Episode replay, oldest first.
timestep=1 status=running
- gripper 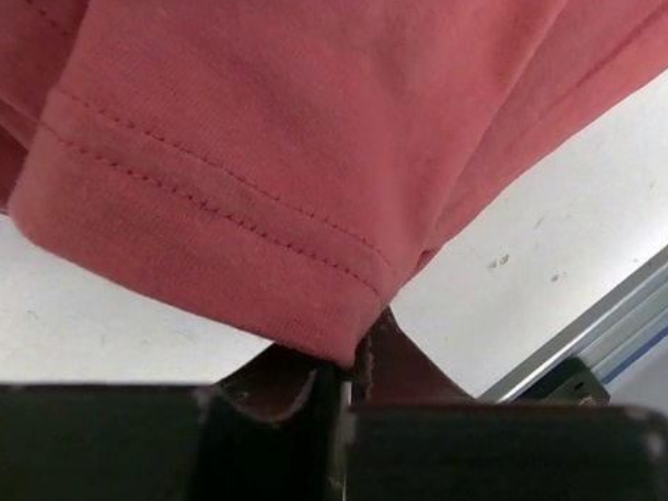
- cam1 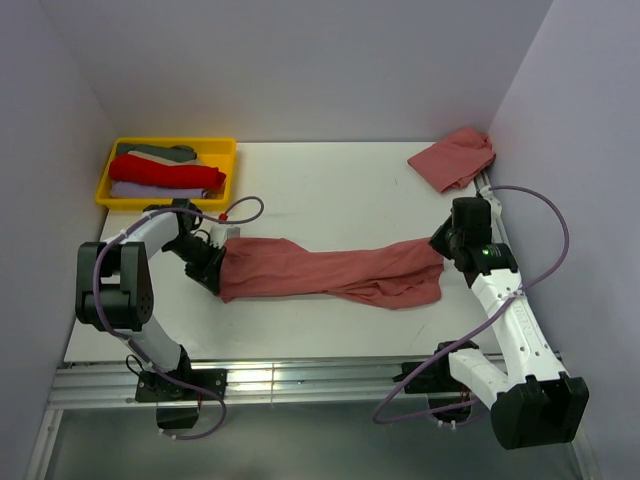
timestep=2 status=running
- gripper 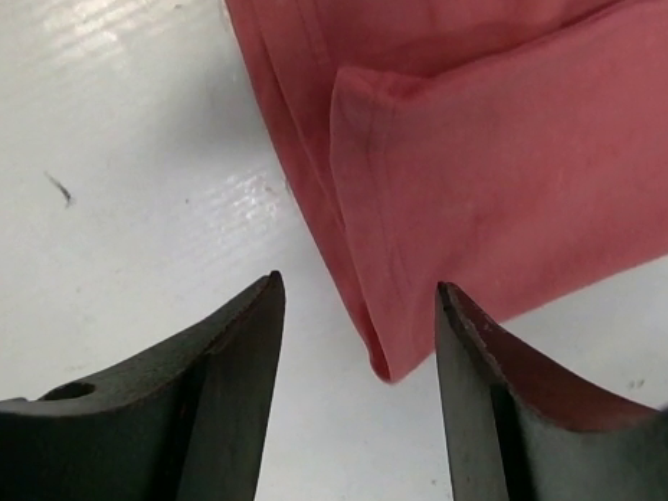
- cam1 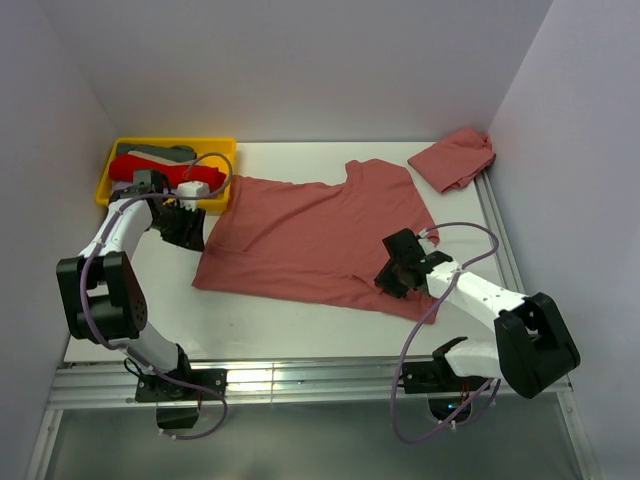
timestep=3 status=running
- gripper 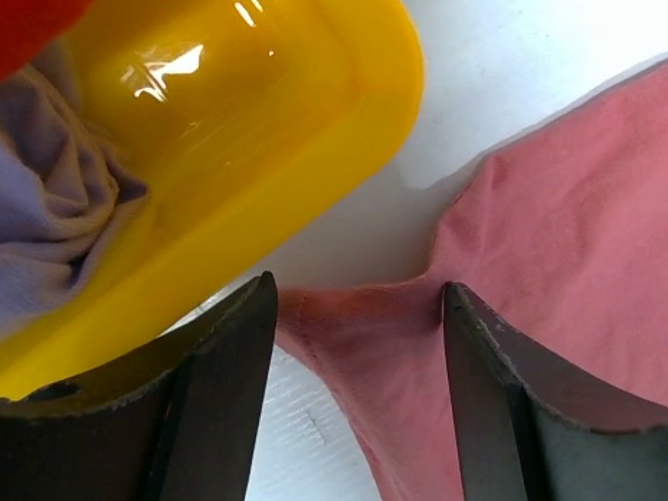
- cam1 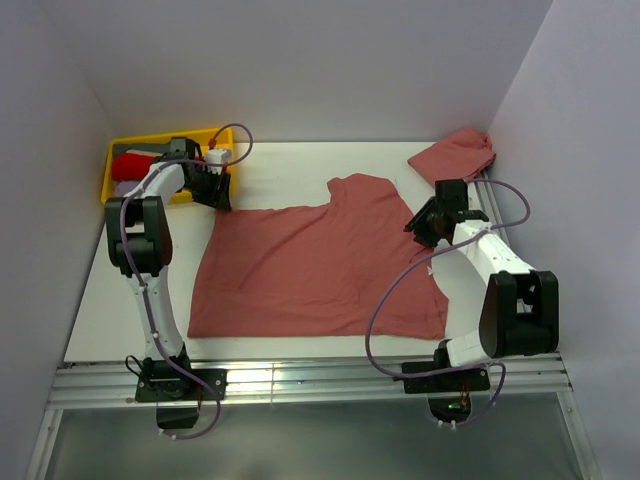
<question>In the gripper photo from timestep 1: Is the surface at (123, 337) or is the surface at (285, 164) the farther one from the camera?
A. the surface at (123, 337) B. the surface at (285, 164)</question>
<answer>A</answer>
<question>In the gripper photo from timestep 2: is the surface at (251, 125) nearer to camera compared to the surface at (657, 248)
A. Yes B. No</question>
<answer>A</answer>
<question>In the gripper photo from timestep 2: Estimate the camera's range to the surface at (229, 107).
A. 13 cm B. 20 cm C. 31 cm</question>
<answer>B</answer>
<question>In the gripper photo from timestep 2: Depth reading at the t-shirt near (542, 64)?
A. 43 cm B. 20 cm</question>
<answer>B</answer>
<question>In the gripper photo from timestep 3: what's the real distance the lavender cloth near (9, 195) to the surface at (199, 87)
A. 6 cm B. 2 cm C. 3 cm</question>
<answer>A</answer>
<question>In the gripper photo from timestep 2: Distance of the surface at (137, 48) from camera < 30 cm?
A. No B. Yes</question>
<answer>B</answer>
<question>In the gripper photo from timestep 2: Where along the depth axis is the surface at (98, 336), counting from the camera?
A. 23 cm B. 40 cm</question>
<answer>A</answer>
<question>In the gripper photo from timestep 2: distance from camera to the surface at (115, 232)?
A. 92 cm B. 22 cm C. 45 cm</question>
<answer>B</answer>
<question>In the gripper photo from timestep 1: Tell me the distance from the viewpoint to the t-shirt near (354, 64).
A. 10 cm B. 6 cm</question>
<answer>A</answer>
